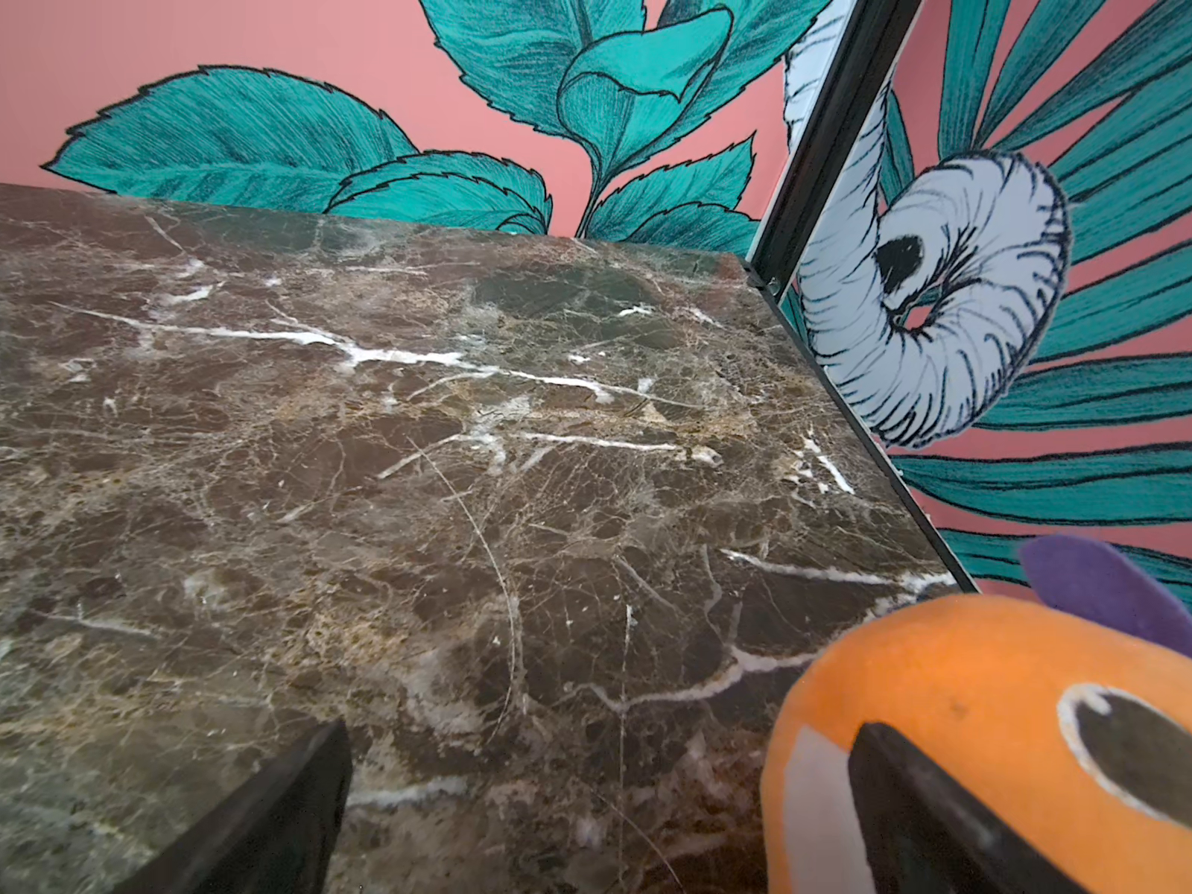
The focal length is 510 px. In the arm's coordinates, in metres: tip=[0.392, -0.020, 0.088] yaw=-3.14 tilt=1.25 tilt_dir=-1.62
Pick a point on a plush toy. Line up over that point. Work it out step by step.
Plush toy: at (1009, 712)
Spot straight below the gripper: (551, 840)
Offset right in the image ~ 0.084 m
Offset up in the image ~ 0.007 m
Image right, in the arm's axes = (cos(yaw), sin(yaw)) = (cos(-3.14), sin(-3.14)) = (-1.000, -0.002)
Image up, in the arm's axes = (-sin(yaw), cos(yaw)) = (0.002, -1.000)
Move = offset right * image right + offset up * image up = 0.084 * (-1.000, -0.002) + 0.007 * (0.002, -1.000) = (-0.084, -0.007) m
New position = tip + move = (0.392, -0.020) + (-0.084, -0.007) = (0.308, -0.027) m
Length of the move = sqrt((-0.084)**2 + (-0.007)**2) = 0.084 m
Lined up before the move (within 0.02 m)? 0.084 >= 0.02, so no
